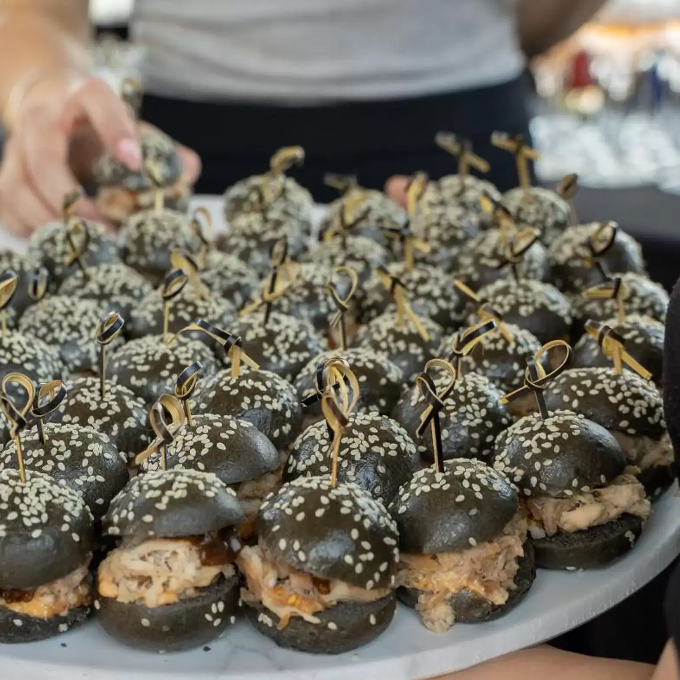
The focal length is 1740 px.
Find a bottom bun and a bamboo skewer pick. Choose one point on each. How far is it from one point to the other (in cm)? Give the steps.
Bottom bun: pixel (331, 627), depth ≈ 61.5 cm
Bamboo skewer pick: pixel (336, 404), depth ≈ 64.5 cm
Gap in the image plane ≈ 8.0 cm
Depth gap = 64.5 - 61.5 = 3.0 cm
Total distance = √(gap in the image plane² + depth gap²) = √(8.0² + 3.0²) = 8.5 cm
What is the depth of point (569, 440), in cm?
66.9
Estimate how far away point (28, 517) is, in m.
0.629
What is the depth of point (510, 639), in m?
0.614
